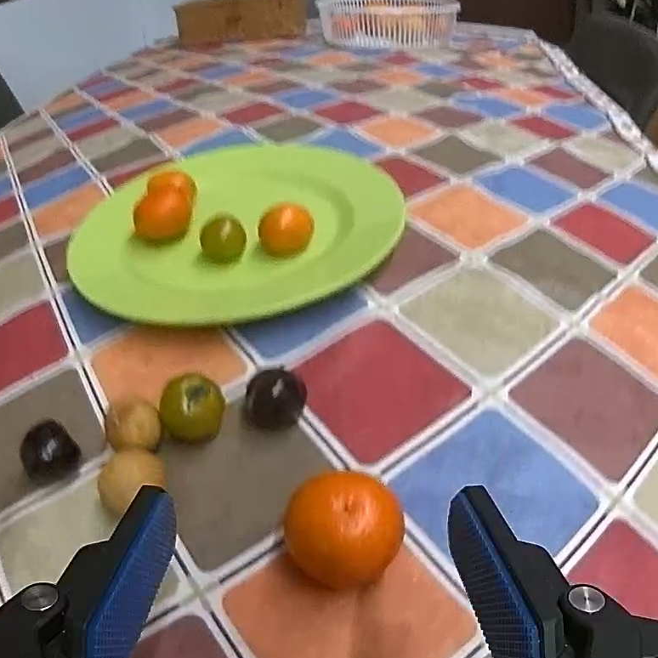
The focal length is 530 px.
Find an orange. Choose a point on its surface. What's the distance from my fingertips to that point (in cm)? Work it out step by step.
Where the fingertips would meet: at (317, 496), depth ≈ 12.9 cm
Orange: at (343, 529), depth ≈ 15.5 cm
Forward = object depth - fingertip depth = 15.5 - 12.9 = 2.6 cm
Right of the fingertips ≈ 0.9 cm
Down from the fingertips ≈ 1.8 cm
Total distance = √(forward² + right² + down²) = √(2.6² + 0.9² + 1.8²) = 3.3 cm
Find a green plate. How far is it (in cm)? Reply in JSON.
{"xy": [348, 241], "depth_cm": 30.0}
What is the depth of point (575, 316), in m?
0.263
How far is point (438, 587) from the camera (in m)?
0.167
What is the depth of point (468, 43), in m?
0.801
